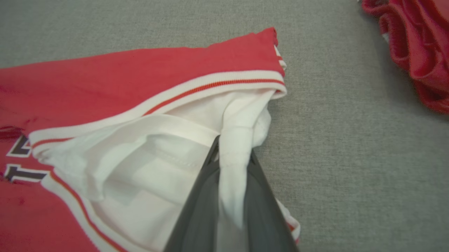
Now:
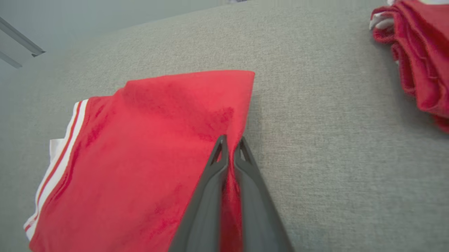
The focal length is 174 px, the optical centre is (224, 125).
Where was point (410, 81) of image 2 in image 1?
[403, 49]
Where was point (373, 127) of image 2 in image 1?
[358, 98]
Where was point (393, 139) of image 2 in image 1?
[378, 112]
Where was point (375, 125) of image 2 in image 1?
[361, 96]
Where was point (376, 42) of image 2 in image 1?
[363, 13]
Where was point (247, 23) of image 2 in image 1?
out of view
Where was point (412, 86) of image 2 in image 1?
[404, 54]
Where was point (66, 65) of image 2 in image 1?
out of view
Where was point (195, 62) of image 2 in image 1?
[159, 10]
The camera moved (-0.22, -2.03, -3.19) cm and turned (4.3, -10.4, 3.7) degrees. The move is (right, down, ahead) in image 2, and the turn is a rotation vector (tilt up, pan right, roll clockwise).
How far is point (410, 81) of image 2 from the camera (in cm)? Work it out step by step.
Same point in image 1: (403, 49)
Lens distortion: too large to triangulate
Depth ≈ 13.2 cm
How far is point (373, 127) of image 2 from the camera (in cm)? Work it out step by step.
Same point in image 1: (358, 98)
Lens distortion: small
Without the rotation = (358, 98) rotated by (-4.3, 10.4, -3.7) degrees = (413, 96)
Parallax in x = 413 − 373 = 40 px
Pixels from centre = 413 − 224 = 189 px
Depth = (focal length × move right − pixels from centre × move ahead) ÷ parallax = (174 × (-0.22) − 189 × (-3.19)) ÷ 40 = (-38.28 − (-602.91)) ÷ 40 = 564.63 ÷ 40 = 14.1 cm
